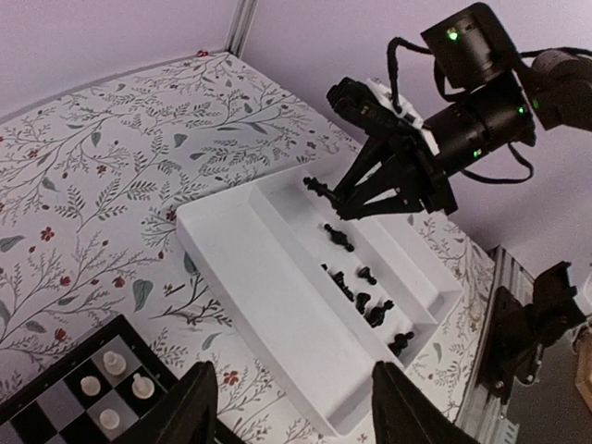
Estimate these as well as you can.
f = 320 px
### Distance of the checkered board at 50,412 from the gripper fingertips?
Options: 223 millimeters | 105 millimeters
223 millimeters

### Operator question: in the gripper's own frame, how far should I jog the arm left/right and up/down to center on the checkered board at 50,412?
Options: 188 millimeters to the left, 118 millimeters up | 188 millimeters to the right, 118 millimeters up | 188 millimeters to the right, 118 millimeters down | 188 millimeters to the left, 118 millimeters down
188 millimeters to the left, 118 millimeters down

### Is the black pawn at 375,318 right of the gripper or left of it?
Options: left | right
right

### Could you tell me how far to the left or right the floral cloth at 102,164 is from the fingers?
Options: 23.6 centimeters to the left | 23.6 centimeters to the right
23.6 centimeters to the left

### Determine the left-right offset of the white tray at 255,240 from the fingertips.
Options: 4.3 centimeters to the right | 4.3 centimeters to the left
4.3 centimeters to the left

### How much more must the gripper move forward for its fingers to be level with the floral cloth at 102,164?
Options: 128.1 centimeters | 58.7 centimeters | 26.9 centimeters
26.9 centimeters

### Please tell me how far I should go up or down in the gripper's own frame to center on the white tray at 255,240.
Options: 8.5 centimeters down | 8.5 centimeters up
8.5 centimeters down

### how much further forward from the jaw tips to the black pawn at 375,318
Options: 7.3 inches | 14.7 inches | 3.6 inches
7.3 inches

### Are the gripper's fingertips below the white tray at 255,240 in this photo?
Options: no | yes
yes

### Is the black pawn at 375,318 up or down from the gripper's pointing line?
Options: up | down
down

